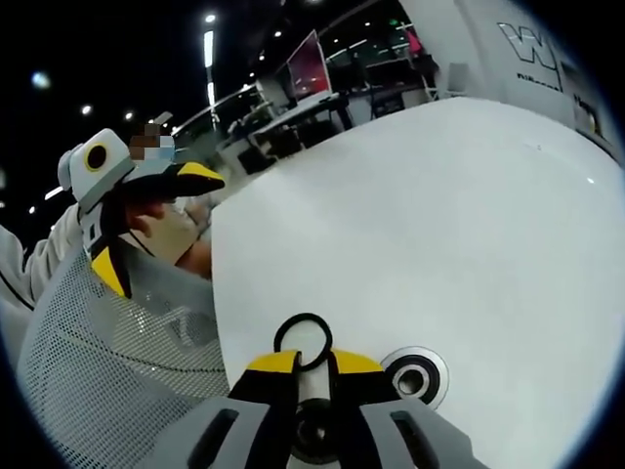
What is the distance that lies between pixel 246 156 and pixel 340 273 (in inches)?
141.44

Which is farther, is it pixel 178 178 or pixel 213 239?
pixel 213 239

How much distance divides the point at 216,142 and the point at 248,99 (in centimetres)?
108.0

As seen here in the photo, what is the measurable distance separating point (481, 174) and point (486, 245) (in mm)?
134

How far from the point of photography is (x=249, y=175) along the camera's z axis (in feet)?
10.91

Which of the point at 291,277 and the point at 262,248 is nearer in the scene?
the point at 291,277

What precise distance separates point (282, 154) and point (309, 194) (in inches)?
134.00

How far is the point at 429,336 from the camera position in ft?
0.35

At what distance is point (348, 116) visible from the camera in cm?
64.2

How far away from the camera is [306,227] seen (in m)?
0.24

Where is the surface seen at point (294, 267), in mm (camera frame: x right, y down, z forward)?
(-20, 19, 202)

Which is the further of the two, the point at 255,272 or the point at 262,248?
the point at 262,248

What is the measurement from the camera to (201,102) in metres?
2.87

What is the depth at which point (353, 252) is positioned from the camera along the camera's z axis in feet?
0.61

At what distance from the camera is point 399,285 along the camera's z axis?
0.471 ft

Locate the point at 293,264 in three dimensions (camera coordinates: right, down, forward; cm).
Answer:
(-2.2, 1.7, 20.6)

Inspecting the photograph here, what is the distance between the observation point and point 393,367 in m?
0.09

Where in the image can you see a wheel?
(314, 431)
